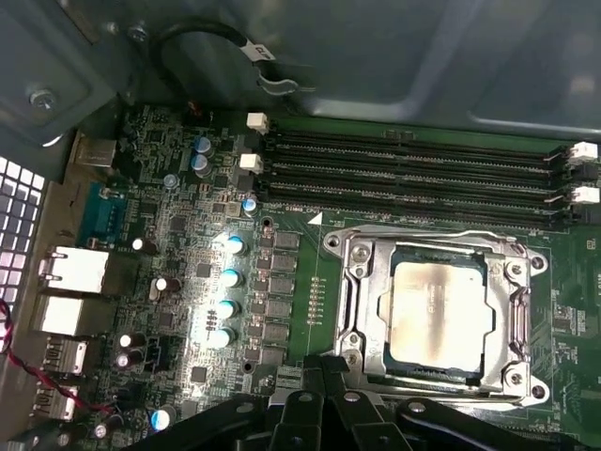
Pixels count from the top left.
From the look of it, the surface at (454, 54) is 5.5 inches from the camera.
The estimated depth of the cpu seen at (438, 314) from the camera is 6.4 inches.
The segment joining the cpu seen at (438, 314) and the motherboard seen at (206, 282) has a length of 4.2 inches.
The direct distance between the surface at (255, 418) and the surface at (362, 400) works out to 1.2 inches.
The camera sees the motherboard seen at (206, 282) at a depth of 6.9 inches.
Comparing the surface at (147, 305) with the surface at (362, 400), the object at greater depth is the surface at (147, 305).
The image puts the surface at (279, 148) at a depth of 7.2 inches.
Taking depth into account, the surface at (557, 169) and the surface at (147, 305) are 8.0 inches apart.
